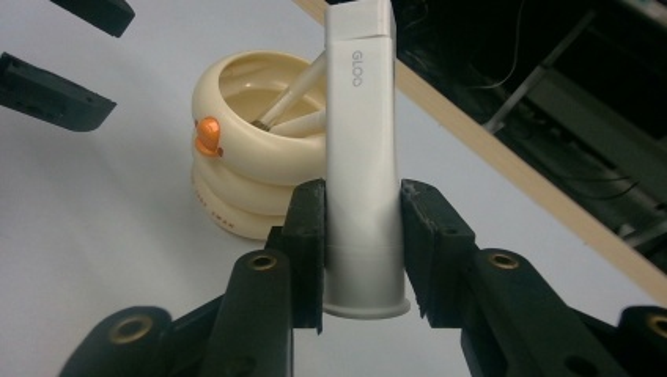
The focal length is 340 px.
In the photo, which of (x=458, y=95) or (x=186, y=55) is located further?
(x=458, y=95)

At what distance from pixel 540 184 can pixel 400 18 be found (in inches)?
61.45

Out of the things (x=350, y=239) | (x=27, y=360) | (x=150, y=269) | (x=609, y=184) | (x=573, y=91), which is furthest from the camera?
(x=609, y=184)

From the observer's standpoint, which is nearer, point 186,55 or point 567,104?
point 186,55

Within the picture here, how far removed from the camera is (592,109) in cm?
133.2

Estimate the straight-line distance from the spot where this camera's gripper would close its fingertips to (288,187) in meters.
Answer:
0.095

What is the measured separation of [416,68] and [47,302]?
5.952 ft

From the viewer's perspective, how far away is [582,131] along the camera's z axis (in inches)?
54.94

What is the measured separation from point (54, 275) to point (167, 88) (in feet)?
0.590

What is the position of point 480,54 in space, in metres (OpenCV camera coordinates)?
(0.646, -0.585, 1.474)

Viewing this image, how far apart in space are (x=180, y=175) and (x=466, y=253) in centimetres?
24.1

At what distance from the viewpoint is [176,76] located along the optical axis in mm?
320

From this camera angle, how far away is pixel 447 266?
6.4 cm

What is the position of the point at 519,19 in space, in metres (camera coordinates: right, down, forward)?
(0.760, -0.684, 1.368)

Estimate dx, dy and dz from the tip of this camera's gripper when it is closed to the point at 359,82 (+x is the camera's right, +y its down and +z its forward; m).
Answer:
(-0.002, -0.035, -0.027)

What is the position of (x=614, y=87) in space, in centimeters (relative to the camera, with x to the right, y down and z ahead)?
(105.7, -38.0, 126.7)

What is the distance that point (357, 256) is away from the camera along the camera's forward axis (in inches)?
3.25

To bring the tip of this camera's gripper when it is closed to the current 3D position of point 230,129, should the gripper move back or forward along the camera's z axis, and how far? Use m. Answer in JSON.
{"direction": "forward", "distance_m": 0.062}

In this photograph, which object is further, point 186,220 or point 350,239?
point 186,220

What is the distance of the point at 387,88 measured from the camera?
0.279ft

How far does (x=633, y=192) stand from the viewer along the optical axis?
59.10 inches

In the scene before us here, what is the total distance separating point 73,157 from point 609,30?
1.560 meters

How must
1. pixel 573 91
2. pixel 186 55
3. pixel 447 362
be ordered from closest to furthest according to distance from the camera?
pixel 447 362 < pixel 186 55 < pixel 573 91

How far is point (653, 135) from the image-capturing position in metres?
1.289

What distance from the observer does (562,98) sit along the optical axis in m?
1.365

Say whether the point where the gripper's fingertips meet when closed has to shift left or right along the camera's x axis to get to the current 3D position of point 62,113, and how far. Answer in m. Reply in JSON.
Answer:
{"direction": "left", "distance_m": 0.132}

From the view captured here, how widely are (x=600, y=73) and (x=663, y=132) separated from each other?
32.8 cm
